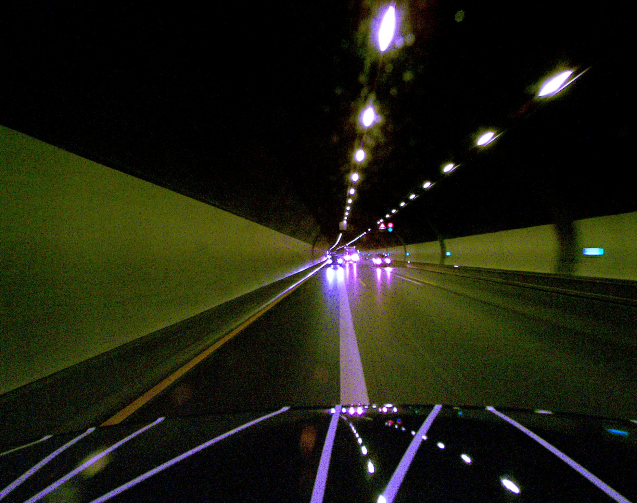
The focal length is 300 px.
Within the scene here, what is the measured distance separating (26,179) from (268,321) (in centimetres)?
517

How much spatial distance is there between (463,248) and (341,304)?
81.1 ft

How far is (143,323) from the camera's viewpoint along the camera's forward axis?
5.83 m

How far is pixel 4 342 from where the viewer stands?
3621 mm

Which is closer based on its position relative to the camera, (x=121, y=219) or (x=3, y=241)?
(x=3, y=241)

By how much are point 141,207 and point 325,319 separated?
476 centimetres

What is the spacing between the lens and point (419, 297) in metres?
10.8

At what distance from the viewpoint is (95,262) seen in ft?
16.6

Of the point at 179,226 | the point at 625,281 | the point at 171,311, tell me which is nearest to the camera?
the point at 171,311

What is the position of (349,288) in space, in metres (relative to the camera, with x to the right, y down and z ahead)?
(1.52, 1.82, 14.26)

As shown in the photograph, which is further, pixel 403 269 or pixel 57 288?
pixel 403 269

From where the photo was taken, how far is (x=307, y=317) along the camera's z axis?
26.6 feet

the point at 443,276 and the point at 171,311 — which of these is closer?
the point at 171,311

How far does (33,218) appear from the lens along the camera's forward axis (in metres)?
4.10

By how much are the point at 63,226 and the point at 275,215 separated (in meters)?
11.9

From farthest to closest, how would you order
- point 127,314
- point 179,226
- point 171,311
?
point 179,226 → point 171,311 → point 127,314

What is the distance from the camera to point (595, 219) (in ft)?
44.6

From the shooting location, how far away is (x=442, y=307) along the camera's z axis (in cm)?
865

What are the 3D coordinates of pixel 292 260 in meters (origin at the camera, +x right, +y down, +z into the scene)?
(-2.05, 0.74, 24.47)

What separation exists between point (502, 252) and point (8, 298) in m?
26.1

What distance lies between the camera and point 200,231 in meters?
8.59

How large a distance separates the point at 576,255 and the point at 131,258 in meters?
19.9

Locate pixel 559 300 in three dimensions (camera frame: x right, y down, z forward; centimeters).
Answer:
(789, 162, 910)
